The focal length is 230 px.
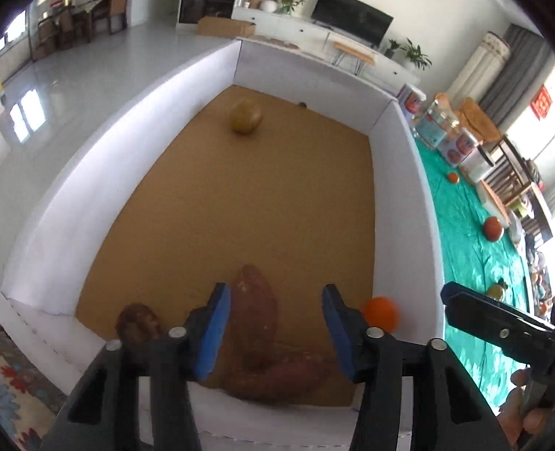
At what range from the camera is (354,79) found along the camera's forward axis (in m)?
0.30

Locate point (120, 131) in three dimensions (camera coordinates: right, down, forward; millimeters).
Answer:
(-134, -82, 146)

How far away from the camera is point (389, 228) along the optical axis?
246 mm

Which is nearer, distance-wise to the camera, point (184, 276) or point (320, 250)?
point (184, 276)

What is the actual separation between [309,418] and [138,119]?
0.31 meters

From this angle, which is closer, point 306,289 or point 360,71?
point 306,289

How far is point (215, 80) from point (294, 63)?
0.437 ft

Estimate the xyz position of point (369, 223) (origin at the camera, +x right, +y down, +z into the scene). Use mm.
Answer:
(120, -3, 278)

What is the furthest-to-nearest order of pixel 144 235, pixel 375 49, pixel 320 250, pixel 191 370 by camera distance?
pixel 375 49 > pixel 320 250 > pixel 144 235 > pixel 191 370

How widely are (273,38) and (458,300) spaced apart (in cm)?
290.9

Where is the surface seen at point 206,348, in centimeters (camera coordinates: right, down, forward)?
(-2.7, 4.7, 7.4)

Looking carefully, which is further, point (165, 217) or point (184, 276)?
point (165, 217)

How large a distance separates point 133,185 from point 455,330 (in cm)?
48.3

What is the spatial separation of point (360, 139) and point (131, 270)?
0.40 m

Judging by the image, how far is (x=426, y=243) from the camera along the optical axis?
0.566 ft

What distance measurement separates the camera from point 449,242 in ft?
1.07

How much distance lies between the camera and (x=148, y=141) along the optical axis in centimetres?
20.1

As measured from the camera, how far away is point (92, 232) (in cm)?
15.3

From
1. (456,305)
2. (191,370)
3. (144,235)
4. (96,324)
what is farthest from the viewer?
(144,235)

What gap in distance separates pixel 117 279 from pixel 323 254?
0.21m

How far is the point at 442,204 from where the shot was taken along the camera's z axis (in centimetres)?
37.7

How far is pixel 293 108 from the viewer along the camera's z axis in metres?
0.36

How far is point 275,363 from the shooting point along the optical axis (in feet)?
0.50
